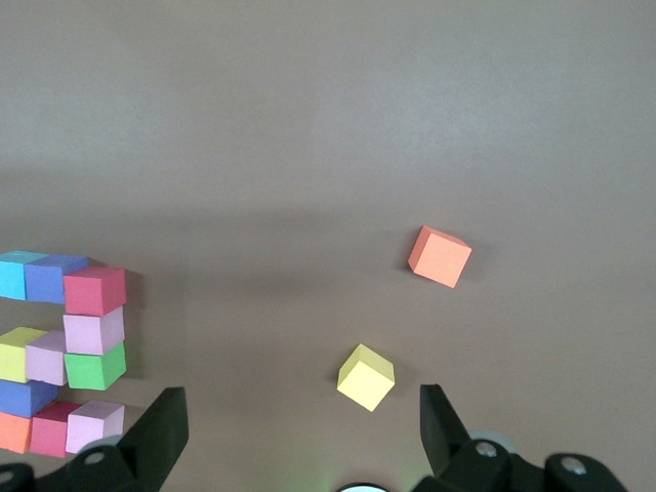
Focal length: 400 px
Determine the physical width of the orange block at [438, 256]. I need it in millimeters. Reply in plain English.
For the orange block at [438, 256], the width is 73 millimeters.
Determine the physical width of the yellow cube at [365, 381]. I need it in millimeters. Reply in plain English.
For the yellow cube at [365, 381], the width is 76 millimeters.
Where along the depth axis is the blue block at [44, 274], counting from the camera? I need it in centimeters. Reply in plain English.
In camera coordinates, the blue block at [44, 274] has a depth of 58.3 centimeters.
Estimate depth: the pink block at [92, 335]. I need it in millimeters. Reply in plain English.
The camera is separated from the pink block at [92, 335] by 603 millimeters.
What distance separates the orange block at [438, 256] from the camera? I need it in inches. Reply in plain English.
From where the picture was taken, the orange block at [438, 256] is about 20.7 inches away.
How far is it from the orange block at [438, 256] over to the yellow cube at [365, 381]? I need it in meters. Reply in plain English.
The Euclidean distance from the orange block at [438, 256] to the yellow cube at [365, 381] measures 0.212 meters.
